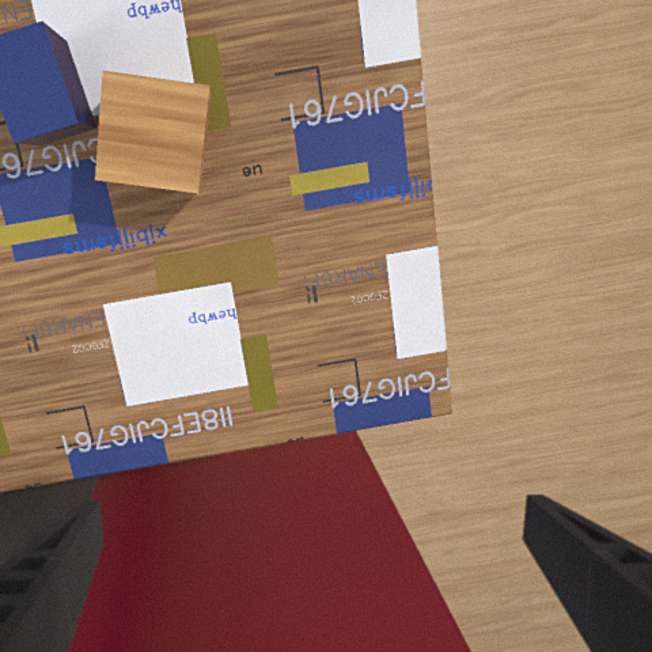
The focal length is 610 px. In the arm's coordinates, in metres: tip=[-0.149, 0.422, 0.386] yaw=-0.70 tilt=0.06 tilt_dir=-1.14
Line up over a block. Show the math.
Block: pixel (152, 132)
Spot straight below the gripper: (243, 263)
Error right in the image ≈ -0.050 m
Error up in the image ≈ 0.082 m
Image right, in the arm's axes = (cos(yaw), sin(yaw)) = (cos(-0.70), sin(-0.70)) = (0.765, -0.644)
Image up, in the arm's axes = (-sin(yaw), cos(yaw)) = (0.644, 0.765)
Move = error right × image right + error up × image up = -0.050 × (0.765, -0.644) + 0.082 × (0.644, 0.765) = (0.015, 0.095) m
Target = tip + move = (-0.149, 0.422) + (0.015, 0.095) = (-0.134, 0.517) m
Distance to move = √(0.015² + 0.095²) = 0.096 m
Lined up already (within 0.02 m)? 0.096 ≥ 0.02, so no
